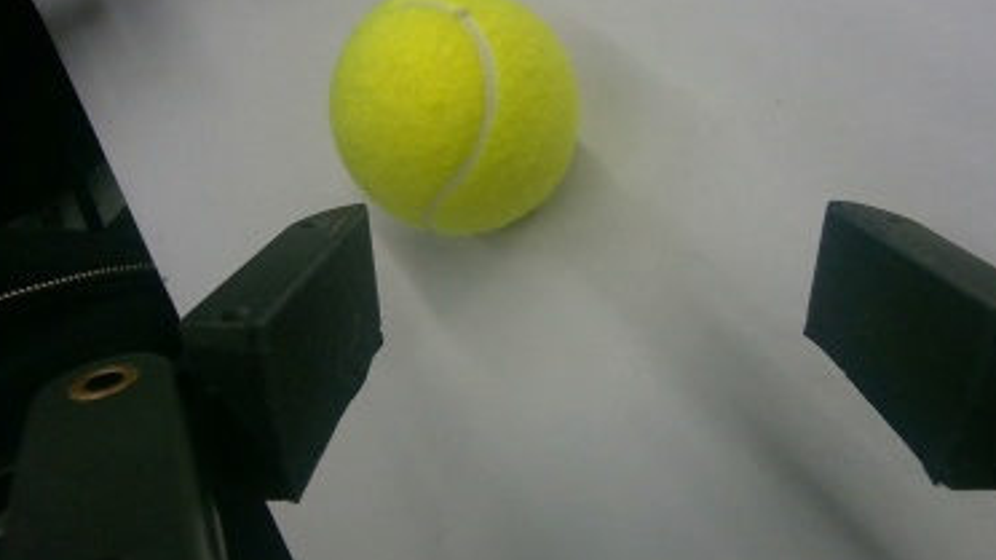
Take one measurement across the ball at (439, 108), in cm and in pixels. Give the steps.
Real size ≈ 6.1 cm
Edge pixels: (330, 108), (579, 108)
Size in the image = 579 - 330 = 249 px
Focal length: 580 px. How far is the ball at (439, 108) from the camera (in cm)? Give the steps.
Distance from the camera = focal length · real size / size in the image = 580 · 6.1 / 249 = 14.2 cm
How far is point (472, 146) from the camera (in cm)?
13.3
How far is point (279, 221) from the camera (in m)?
0.212
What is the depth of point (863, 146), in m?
0.156
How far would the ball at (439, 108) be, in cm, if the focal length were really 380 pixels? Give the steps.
Distance from the camera = focal length · real size / size in the image = 380 · 6.1 / 249 = 9.3 cm
